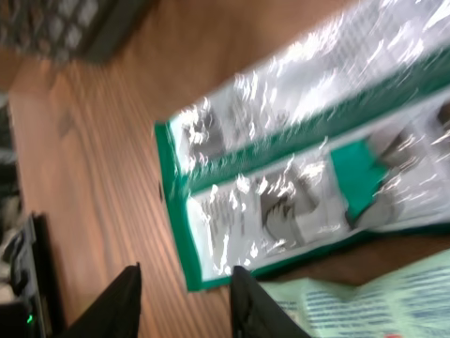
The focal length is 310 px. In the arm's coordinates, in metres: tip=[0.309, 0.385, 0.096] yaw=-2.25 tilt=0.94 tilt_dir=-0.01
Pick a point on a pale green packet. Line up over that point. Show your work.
Pale green packet: pixel (425, 300)
Spot straight below the gripper: (307, 266)
Gap right in the image: about 0.053 m
Gap up in the image: about -0.011 m
Image right, in the arm's axes = (cos(yaw), sin(yaw)) = (cos(-2.25), sin(-2.25)) = (-0.628, -0.778)
Image up, in the arm's axes = (-sin(yaw), cos(yaw)) = (0.778, -0.628)
Move = gap right * image right + gap up * image up = 0.053 * (-0.628, -0.778) + (-0.011) * (0.778, -0.628) = (-0.042, -0.034) m
Goal = tip + move = (0.309, 0.385) + (-0.042, -0.034) = (0.267, 0.351) m
Distance to move = sqrt((-0.042)^2 + (-0.034)^2) = 0.054 m
Lined up to begin with (within 0.02 m)? 0.054 >= 0.02, so no
